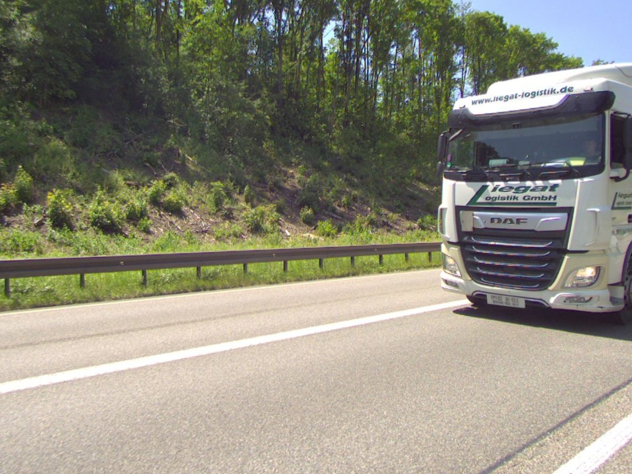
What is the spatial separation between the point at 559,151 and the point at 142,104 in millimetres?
34382

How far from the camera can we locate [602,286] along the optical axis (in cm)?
768

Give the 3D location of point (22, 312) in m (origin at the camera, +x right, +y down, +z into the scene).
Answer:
(-4.50, 1.12, 7.90)

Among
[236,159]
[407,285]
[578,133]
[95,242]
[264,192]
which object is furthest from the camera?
[236,159]

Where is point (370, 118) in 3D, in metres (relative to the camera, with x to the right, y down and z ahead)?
(6.28, -13.43, 64.11)

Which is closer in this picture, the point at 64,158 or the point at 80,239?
the point at 80,239

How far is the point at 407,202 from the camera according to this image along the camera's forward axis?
41.5 metres

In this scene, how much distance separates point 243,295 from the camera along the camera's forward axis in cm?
1017

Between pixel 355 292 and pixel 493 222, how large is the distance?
11.1 ft

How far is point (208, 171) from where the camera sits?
1242 inches

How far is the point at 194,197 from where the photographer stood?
26.9 meters

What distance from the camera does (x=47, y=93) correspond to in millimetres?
31101

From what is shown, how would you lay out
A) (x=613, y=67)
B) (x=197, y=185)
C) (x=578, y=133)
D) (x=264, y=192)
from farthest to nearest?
(x=264, y=192) > (x=197, y=185) > (x=578, y=133) > (x=613, y=67)

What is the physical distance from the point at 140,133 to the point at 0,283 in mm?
26205

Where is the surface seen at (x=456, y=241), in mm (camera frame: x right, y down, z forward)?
(2233, 62, 9028)

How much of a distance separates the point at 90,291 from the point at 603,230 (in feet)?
27.3

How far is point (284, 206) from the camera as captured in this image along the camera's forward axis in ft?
97.7

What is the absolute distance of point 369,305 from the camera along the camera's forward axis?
939cm

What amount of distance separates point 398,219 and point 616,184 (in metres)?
28.9

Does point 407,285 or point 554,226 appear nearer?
point 554,226

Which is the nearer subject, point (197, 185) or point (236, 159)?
point (197, 185)

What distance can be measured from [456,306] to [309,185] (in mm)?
24123

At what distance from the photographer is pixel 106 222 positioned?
20.0m
